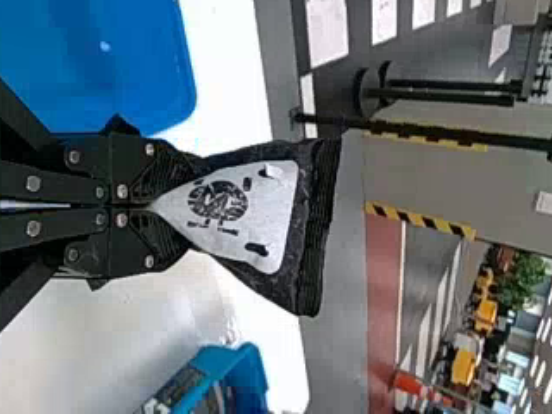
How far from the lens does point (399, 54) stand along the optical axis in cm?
273.8

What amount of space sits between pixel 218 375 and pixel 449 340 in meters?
7.868

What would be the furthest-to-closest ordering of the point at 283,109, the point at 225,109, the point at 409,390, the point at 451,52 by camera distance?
the point at 409,390 → the point at 451,52 → the point at 283,109 → the point at 225,109

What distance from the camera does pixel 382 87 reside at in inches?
102.50

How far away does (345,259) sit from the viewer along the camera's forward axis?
277.2 centimetres

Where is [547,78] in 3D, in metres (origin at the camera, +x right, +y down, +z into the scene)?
(6.962, -3.309, 8.848)

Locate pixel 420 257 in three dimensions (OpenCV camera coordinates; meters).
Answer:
(1.743, 0.617, 4.364)

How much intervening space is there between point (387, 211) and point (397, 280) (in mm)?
1535

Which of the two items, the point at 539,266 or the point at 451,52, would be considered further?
the point at 539,266

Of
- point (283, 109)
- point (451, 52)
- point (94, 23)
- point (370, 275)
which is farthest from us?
point (451, 52)

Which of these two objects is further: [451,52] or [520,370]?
[520,370]

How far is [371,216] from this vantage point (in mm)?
3012

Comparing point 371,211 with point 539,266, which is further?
point 539,266

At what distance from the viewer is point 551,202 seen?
195.5cm

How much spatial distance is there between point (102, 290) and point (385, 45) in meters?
2.602

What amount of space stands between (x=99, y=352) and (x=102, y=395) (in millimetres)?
54

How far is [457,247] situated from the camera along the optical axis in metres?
6.060

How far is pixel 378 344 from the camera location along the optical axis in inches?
153.90

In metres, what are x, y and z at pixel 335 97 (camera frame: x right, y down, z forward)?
(0.349, -0.638, 2.145)

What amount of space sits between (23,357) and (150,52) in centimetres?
29.5

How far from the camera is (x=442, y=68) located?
366.8 centimetres

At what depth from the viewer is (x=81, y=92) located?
0.344 m

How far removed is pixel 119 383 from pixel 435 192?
2.308 m
